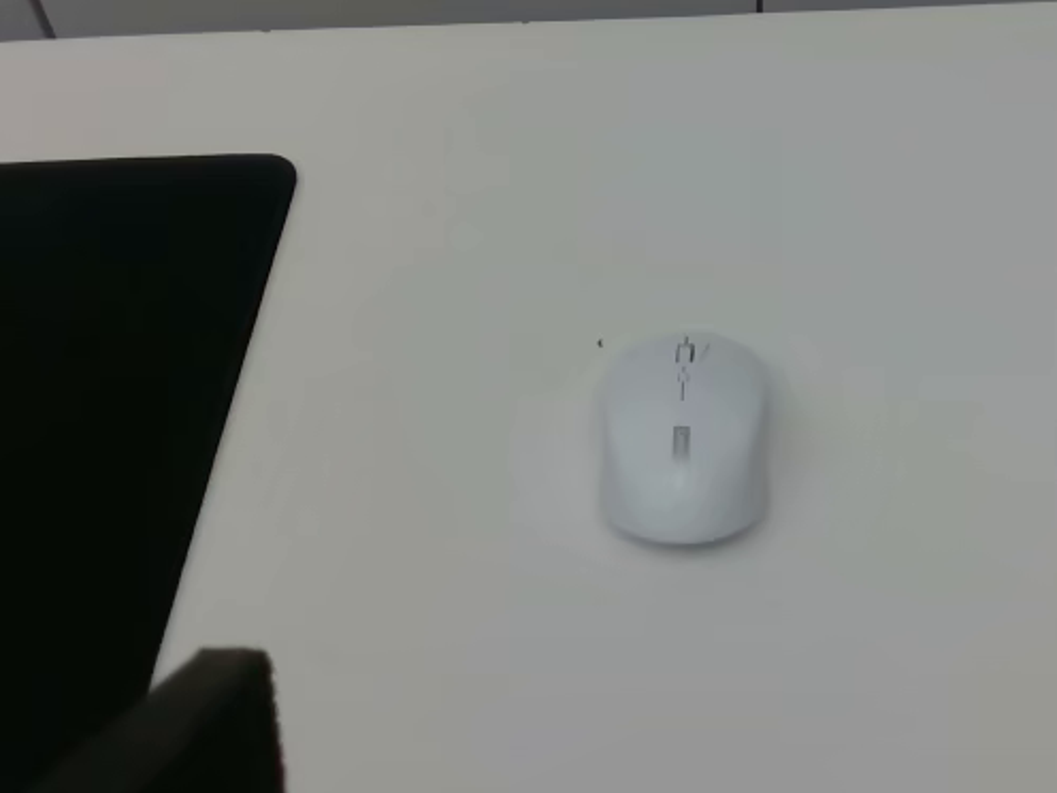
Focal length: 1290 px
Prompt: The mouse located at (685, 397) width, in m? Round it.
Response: I'd estimate 0.06 metres.

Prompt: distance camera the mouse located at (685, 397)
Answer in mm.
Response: Somewhere near 472 millimetres.

